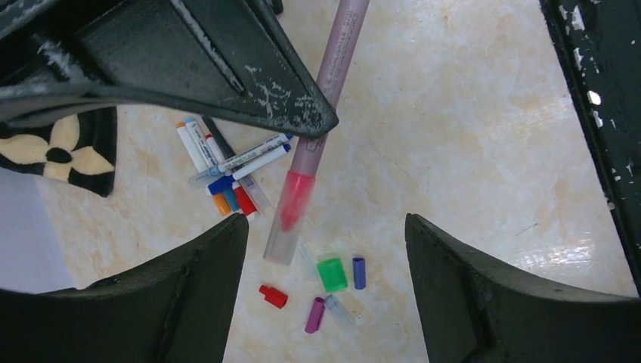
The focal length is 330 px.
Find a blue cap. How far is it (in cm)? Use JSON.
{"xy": [357, 261], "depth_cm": 33.0}
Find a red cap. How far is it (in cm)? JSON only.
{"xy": [277, 298], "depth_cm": 36.7}
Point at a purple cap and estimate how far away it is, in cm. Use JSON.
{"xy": [317, 311], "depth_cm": 35.3}
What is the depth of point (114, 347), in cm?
5.8
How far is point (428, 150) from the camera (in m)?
0.296
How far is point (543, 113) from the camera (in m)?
0.260
